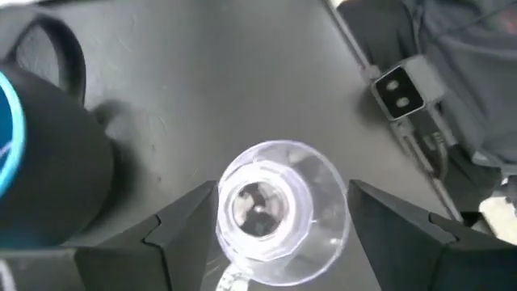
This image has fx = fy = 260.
the navy mug L/R: left
the navy mug z-depth: 0.113 metres
